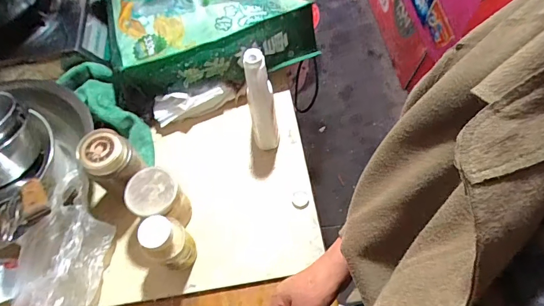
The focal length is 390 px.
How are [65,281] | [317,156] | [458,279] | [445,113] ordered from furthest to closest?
1. [317,156]
2. [65,281]
3. [445,113]
4. [458,279]

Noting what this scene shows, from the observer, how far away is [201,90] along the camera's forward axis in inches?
29.00

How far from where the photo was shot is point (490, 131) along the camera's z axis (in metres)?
0.199

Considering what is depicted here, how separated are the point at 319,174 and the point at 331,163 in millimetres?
65

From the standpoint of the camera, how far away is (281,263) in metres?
0.634

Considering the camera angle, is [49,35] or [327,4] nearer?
[49,35]

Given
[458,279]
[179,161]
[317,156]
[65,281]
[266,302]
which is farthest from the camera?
[317,156]

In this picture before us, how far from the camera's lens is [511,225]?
18.9 centimetres

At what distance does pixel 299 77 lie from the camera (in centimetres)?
156.1

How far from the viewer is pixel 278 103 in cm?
75.3

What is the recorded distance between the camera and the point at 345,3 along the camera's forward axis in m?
1.815

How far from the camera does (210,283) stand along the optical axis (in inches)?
24.83

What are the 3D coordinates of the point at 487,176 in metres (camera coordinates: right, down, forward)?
(0.106, 0.012, 0.191)

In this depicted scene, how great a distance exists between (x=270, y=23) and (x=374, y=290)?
50.2 centimetres

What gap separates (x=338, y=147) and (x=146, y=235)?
1.127 m

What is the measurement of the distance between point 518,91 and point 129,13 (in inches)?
28.78

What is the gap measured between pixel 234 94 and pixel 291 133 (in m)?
0.144

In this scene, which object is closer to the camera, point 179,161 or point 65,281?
point 65,281

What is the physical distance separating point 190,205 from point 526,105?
581mm

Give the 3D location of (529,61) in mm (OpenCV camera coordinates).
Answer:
(128, -45, 194)

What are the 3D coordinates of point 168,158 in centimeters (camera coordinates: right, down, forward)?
(-19.5, 1.0, 73.6)

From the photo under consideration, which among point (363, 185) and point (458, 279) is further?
point (363, 185)

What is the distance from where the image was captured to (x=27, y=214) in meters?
0.516
